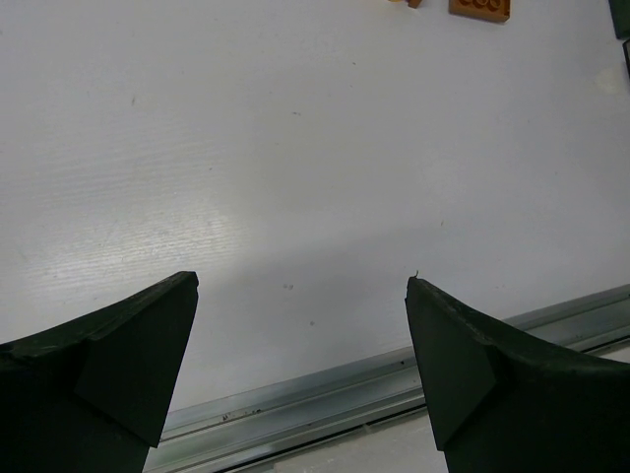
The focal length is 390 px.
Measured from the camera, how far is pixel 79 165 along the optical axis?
1.056ft

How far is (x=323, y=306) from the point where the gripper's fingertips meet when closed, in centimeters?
21.3

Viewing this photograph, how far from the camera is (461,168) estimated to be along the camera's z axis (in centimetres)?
38.9

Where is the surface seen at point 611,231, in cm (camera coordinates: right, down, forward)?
(32.8, -1.0, 42.2)

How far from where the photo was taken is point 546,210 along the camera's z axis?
407 millimetres

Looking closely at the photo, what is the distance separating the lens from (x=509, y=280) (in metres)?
0.396

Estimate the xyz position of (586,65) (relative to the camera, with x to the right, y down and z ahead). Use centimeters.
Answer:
(30.0, -19.3, 42.3)

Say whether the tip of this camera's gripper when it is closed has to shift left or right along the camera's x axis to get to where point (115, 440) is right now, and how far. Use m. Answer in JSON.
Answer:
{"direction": "left", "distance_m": 0.042}

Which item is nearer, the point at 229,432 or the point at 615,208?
the point at 229,432

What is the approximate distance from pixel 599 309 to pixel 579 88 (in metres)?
0.247

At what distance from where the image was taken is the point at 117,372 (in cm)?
9.2

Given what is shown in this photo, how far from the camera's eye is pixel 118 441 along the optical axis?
0.305 ft

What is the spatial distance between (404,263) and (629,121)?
31.6cm

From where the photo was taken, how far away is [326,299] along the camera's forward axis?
358mm

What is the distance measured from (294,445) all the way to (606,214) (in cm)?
41.0

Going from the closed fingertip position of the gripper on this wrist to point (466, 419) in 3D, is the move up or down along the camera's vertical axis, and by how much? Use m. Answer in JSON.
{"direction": "down", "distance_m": 0.025}

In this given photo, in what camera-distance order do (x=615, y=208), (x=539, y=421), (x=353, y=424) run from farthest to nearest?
(x=615, y=208) > (x=353, y=424) > (x=539, y=421)

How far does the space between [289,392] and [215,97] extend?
0.275 meters

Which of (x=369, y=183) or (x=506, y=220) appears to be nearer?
(x=369, y=183)

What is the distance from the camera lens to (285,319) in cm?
35.1

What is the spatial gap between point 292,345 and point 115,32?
0.316 metres

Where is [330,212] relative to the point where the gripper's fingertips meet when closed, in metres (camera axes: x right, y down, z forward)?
(0.020, -0.043, 0.212)

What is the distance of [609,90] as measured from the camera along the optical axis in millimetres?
428

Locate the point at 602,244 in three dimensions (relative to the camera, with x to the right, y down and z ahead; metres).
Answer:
(0.316, 0.005, 0.419)

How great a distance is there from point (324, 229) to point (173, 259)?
0.447ft

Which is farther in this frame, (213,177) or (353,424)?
(353,424)

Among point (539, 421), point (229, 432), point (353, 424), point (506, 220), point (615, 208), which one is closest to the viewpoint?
point (539, 421)
